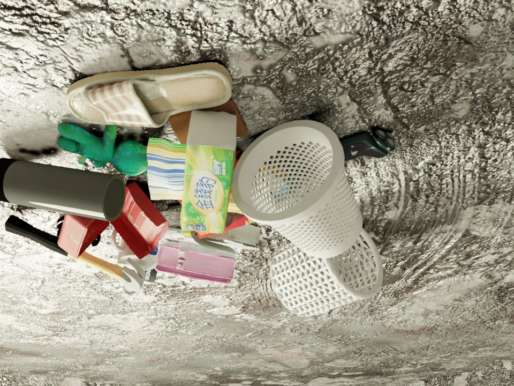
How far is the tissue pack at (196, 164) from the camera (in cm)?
82.6
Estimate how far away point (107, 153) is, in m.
0.834
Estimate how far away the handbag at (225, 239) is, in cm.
109.7
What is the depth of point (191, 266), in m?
1.308
